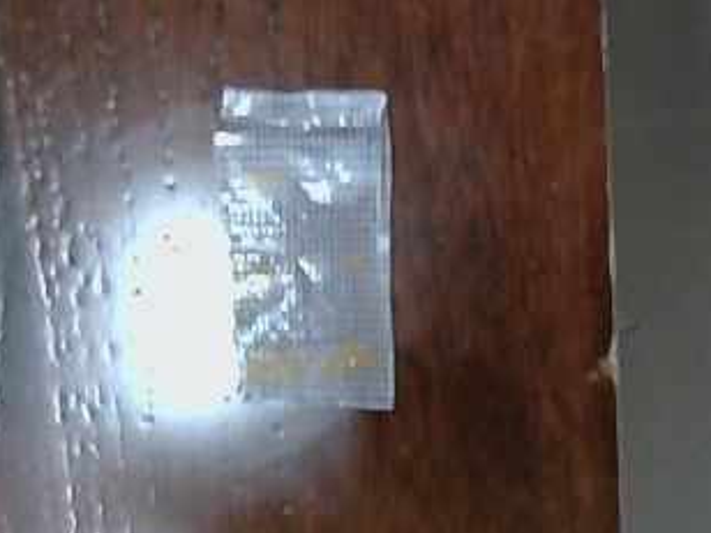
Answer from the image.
**For this image, determine the depth of pixel (185, 361). Use centimetres. Answer in JSON.**
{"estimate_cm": 22.0}

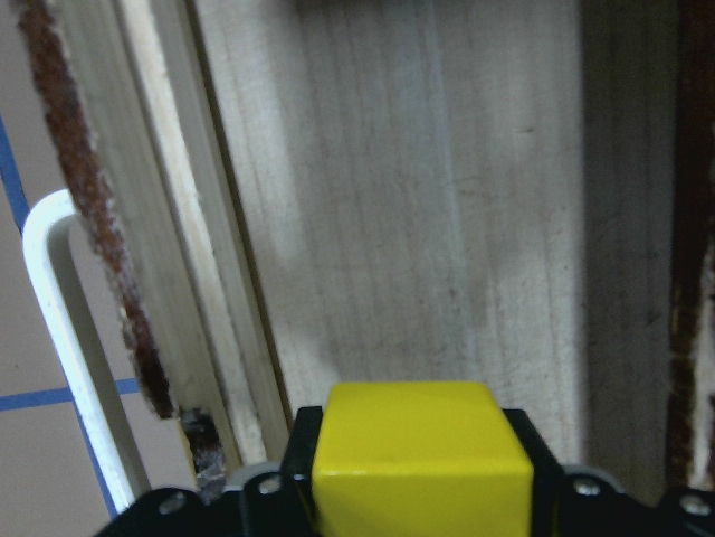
**For this image, determine the depth of pixel (126, 376). Use centimetres. Answer in JSON.**
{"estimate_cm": 33.1}

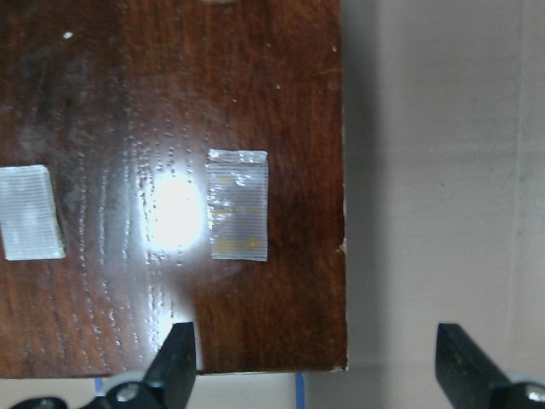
**For this image, determine the depth of pixel (452, 368). Use centimetres. Answer in JSON.**
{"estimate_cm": 12.2}

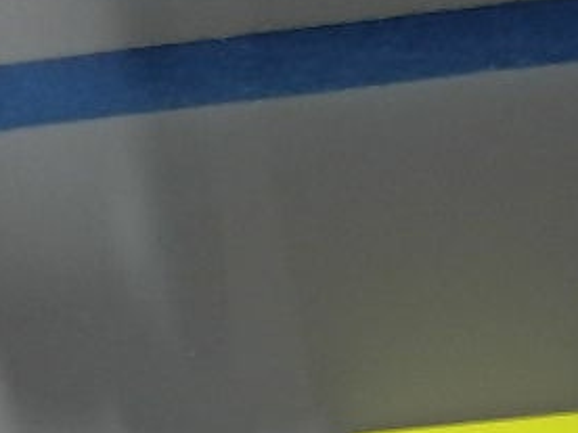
**For this image, determine the depth of pixel (461, 147). Use centimetres. Answer in JSON.**
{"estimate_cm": 15.6}

